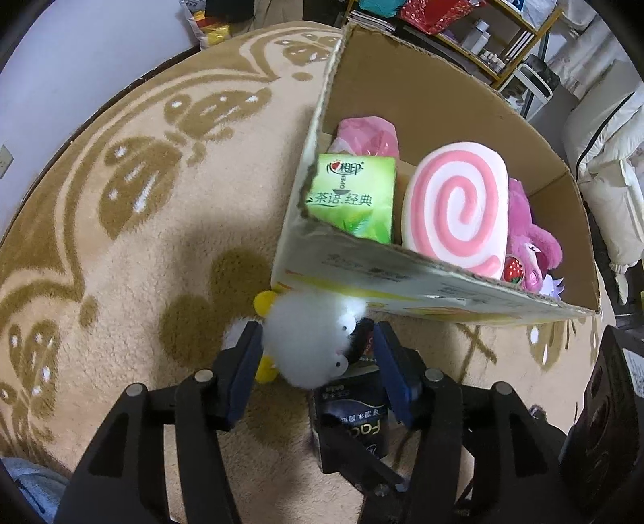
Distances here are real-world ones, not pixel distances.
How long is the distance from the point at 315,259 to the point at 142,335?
123 millimetres

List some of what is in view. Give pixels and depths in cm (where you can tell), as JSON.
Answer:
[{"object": "white plush", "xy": [310, 343], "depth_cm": 11.4}, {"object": "beige rug", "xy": [121, 261], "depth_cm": 12.8}, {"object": "box wall", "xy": [403, 281]}, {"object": "cardboard box", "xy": [423, 281], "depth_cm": 6.7}, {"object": "swirl cushion", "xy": [459, 209], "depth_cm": 9.6}, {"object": "green pack", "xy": [350, 197], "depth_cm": 11.9}]

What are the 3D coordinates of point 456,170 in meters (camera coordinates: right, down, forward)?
(0.065, -0.044, 0.098)

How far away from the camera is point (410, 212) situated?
0.355 ft

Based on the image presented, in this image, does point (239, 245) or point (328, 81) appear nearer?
point (328, 81)

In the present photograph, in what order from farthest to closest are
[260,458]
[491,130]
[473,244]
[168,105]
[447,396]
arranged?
[168,105]
[491,130]
[260,458]
[473,244]
[447,396]

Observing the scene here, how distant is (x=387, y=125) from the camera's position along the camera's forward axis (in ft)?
0.521

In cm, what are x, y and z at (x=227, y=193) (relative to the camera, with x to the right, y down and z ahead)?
(-6.4, -4.9, 16.1)

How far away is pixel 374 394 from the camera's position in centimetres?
12.5

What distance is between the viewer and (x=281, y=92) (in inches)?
8.15

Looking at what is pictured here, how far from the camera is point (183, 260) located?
14.1 centimetres

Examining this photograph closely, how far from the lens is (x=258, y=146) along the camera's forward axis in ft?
0.584

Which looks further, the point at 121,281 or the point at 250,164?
the point at 250,164

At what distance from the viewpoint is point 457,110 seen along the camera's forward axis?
13.5 cm

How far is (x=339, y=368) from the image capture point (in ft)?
0.378

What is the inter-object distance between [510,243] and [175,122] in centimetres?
29.4

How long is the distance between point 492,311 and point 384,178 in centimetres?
8.9

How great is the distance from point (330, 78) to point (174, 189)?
139 millimetres
